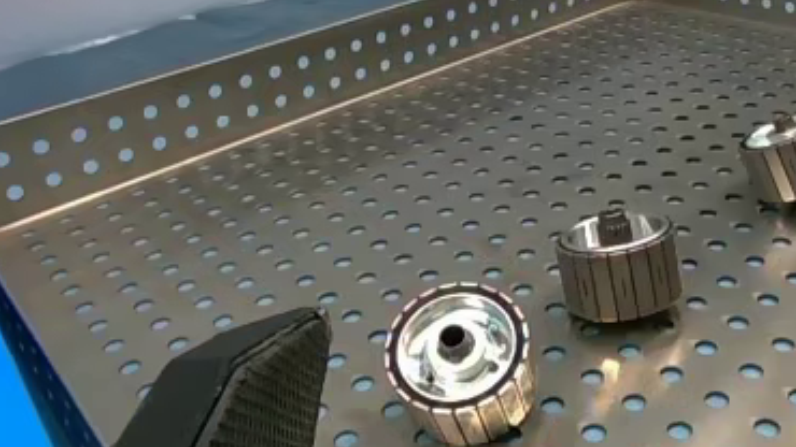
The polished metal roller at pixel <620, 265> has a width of 4 centimeters.
